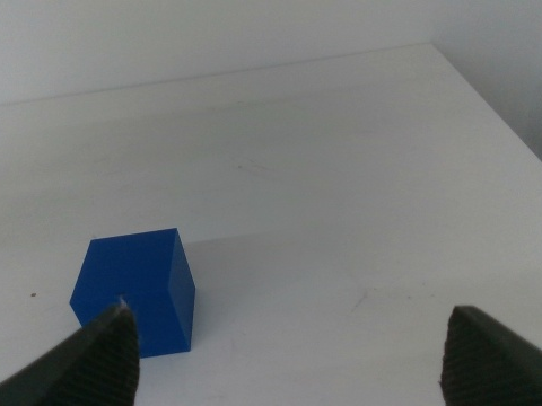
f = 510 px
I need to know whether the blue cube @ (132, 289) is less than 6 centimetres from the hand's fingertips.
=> No
